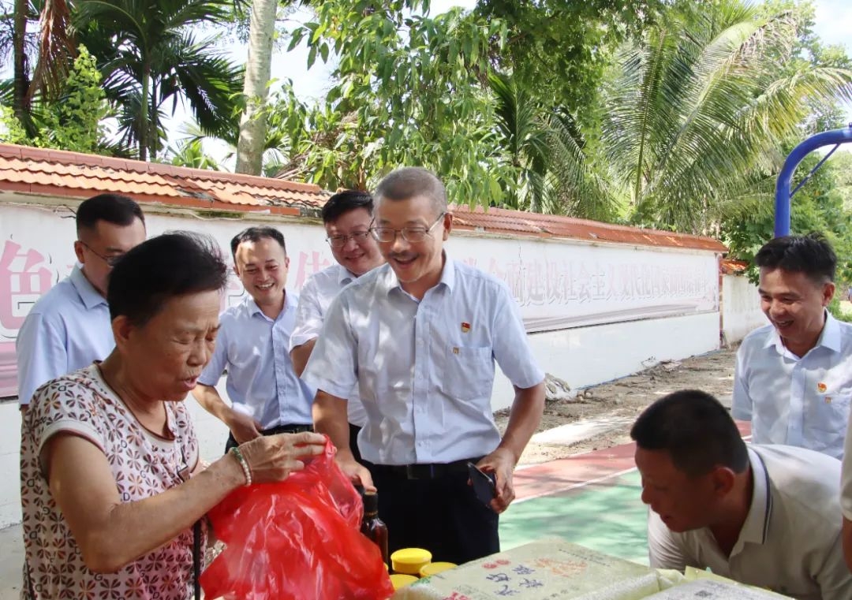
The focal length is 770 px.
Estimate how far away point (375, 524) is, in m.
1.92
